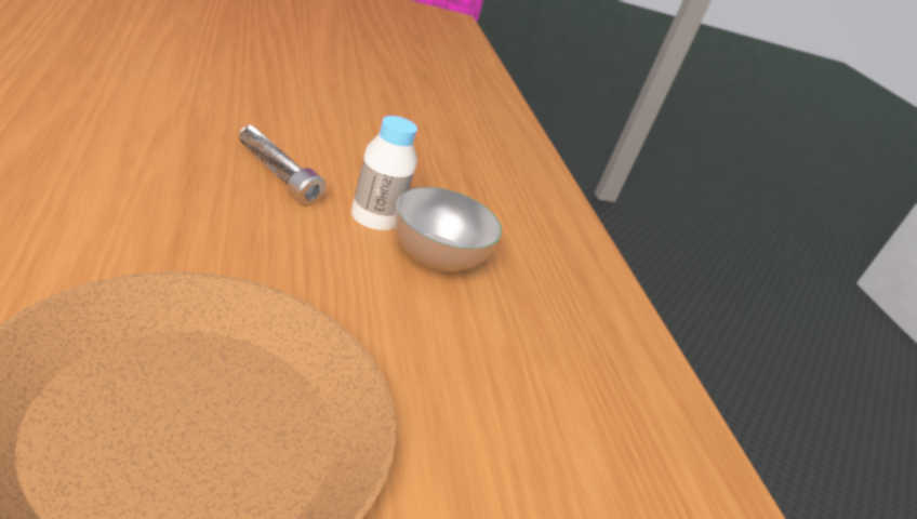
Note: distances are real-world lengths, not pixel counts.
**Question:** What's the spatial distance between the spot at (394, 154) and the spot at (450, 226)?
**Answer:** 8.9 cm

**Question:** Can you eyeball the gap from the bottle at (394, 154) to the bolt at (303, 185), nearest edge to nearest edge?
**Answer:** 2.6 cm

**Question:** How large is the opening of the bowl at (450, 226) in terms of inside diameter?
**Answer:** 8.9 cm

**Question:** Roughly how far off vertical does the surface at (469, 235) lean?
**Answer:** 37 deg

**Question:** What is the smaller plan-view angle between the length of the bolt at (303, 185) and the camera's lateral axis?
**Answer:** 45 deg

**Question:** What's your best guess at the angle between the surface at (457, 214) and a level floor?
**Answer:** 68 deg

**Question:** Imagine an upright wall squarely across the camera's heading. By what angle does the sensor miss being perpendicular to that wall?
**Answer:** 58 deg

